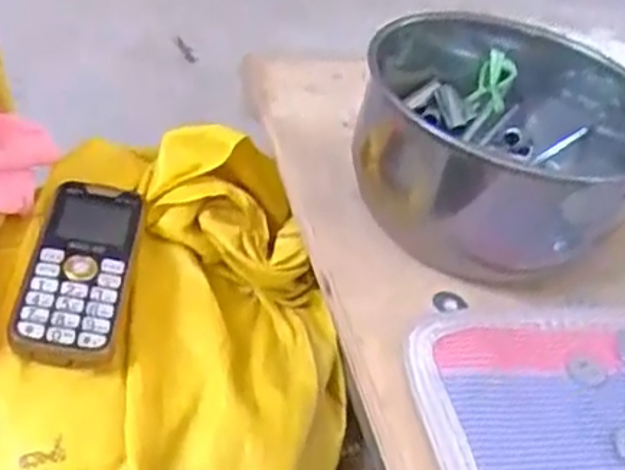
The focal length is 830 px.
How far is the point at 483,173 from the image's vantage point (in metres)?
0.465

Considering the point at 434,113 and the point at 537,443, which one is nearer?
the point at 537,443

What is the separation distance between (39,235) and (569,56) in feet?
1.121

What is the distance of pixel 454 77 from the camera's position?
55.3 cm

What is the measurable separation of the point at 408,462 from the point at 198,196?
230mm

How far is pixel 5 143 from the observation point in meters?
0.494

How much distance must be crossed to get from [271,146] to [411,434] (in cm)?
23.7

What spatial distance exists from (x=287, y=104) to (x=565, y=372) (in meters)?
0.269

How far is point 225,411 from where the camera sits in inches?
18.37

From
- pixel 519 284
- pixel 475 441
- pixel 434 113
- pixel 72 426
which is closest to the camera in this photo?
pixel 475 441

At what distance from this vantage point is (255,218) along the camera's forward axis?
0.554m

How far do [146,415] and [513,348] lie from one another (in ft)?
0.639

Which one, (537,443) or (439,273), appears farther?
(439,273)

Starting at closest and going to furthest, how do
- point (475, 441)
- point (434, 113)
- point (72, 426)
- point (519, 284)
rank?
1. point (475, 441)
2. point (72, 426)
3. point (519, 284)
4. point (434, 113)

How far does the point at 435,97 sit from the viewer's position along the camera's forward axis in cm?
54.3

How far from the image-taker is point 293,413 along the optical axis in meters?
0.478

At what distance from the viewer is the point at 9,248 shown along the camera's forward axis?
19.11 inches

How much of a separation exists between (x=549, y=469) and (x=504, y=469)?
0.79 inches

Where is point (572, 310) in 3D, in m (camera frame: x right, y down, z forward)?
(0.140, 0.041, 0.473)

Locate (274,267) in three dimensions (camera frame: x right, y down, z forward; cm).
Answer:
(-2.4, 2.0, 52.1)

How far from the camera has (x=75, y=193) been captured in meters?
0.507

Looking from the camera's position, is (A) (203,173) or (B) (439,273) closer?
(B) (439,273)

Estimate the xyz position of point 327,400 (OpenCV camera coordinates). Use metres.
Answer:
(0.008, 0.098, 0.501)
